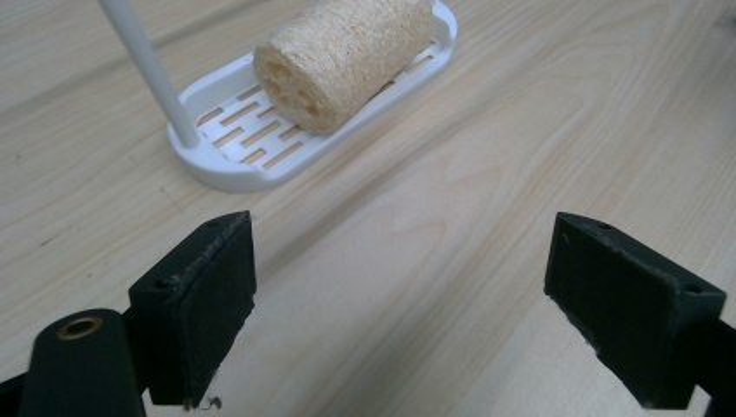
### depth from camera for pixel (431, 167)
17.9cm.

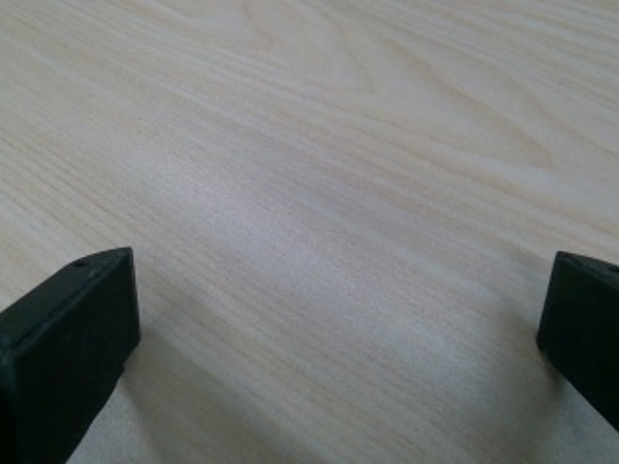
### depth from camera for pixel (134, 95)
13.0cm.

